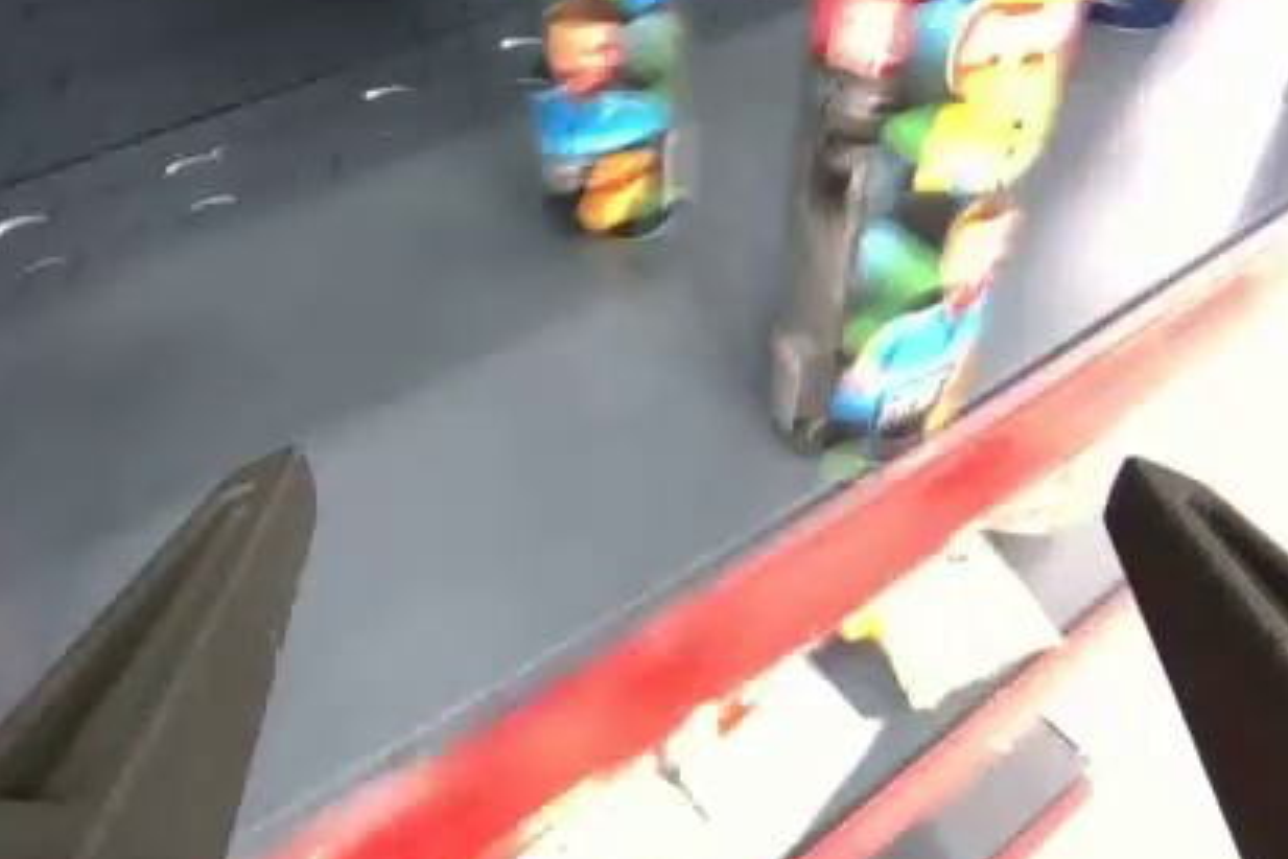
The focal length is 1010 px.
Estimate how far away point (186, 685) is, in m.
0.089
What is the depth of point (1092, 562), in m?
0.867
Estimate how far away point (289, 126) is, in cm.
46.1
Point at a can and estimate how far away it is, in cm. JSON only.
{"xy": [612, 45], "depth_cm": 38.6}
